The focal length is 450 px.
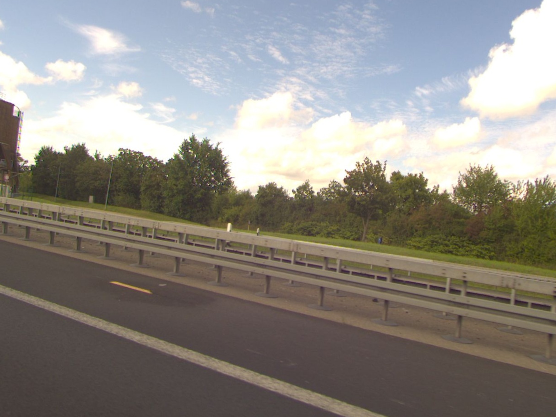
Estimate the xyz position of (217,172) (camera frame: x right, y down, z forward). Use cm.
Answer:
(-841, -483, 6354)

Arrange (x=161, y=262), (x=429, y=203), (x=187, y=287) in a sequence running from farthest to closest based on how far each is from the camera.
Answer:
(x=429, y=203) > (x=161, y=262) > (x=187, y=287)

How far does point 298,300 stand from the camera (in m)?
9.43

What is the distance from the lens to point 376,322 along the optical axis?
26.3 feet

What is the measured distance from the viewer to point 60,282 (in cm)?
817

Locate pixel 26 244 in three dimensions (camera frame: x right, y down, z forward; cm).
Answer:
(-726, 103, 1337)

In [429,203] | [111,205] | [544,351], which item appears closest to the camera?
[544,351]

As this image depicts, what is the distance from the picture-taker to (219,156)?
64.8m

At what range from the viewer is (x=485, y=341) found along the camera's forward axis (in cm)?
756

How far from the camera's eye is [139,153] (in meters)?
77.8

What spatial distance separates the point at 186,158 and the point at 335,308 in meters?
56.3

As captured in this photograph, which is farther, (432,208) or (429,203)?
(429,203)

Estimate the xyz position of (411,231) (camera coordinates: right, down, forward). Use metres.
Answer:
(17.48, 2.82, 58.04)

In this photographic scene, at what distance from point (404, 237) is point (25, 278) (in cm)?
5484

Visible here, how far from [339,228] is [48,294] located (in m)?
61.7

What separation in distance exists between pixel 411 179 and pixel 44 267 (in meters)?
56.6

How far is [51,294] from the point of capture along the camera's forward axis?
7081 millimetres

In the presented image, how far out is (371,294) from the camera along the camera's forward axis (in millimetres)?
7889

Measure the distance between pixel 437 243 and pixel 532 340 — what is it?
156 feet

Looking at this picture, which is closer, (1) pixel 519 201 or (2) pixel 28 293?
(2) pixel 28 293

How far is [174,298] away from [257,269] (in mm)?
1938

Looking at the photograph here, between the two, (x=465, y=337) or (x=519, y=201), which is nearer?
(x=465, y=337)

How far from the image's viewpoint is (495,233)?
4938 centimetres
